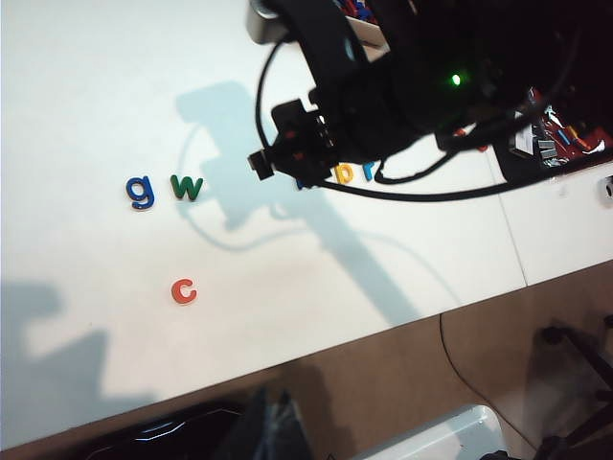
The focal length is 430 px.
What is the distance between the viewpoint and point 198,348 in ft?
1.392

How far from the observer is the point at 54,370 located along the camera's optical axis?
0.371 meters

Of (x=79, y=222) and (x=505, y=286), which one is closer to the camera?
(x=79, y=222)

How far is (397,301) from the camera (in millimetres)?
536

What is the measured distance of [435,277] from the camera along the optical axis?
22.49 inches

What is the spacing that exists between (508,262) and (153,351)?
494mm

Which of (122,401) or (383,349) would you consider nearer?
(122,401)

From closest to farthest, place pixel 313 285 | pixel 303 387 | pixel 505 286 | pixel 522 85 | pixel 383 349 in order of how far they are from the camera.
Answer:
pixel 522 85 → pixel 313 285 → pixel 505 286 → pixel 303 387 → pixel 383 349

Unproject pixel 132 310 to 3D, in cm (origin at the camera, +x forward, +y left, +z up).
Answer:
(40.7, 17.0, -7.4)

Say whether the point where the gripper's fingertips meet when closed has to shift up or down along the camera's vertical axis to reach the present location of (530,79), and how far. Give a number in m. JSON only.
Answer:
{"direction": "up", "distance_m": 0.103}

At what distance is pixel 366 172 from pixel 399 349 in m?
1.023

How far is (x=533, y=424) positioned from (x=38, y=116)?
181.8cm

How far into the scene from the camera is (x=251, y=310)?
456mm

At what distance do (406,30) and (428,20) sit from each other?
12 millimetres

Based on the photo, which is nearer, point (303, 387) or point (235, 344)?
point (235, 344)

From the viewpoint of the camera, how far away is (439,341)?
1520mm

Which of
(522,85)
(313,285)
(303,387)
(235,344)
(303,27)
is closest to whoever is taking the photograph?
(522,85)

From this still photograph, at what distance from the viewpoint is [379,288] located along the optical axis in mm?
530

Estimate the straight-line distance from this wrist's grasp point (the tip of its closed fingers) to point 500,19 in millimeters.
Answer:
178

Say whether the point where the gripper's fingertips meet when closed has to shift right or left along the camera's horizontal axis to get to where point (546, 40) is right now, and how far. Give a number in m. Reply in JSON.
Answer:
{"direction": "right", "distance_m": 0.103}

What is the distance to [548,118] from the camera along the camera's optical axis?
0.744 meters

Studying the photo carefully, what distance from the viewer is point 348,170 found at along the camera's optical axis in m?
0.550

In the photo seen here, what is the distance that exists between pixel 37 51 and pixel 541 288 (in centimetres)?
188.0

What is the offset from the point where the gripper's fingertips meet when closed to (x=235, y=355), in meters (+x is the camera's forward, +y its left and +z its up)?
(0.342, 0.071, -0.087)

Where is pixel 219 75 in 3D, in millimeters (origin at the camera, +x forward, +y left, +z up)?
(505, 110, 180)

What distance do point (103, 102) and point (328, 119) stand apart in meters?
0.276

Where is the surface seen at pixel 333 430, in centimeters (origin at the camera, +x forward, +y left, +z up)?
(128.2, -5.6, -58.6)
